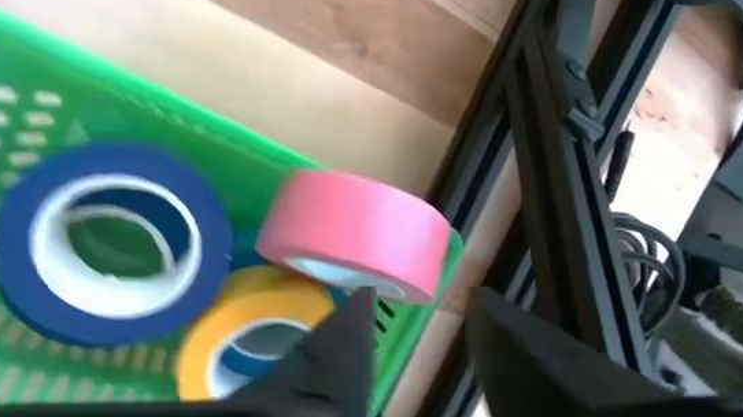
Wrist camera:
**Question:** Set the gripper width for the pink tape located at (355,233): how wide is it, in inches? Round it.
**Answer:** Roughly 2 inches.

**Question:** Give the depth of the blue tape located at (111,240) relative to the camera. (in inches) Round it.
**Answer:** 7 inches.

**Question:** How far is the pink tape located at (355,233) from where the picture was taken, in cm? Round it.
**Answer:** Its depth is about 12 centimetres.

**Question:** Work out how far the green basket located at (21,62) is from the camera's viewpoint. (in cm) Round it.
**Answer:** The green basket located at (21,62) sits about 14 centimetres away.

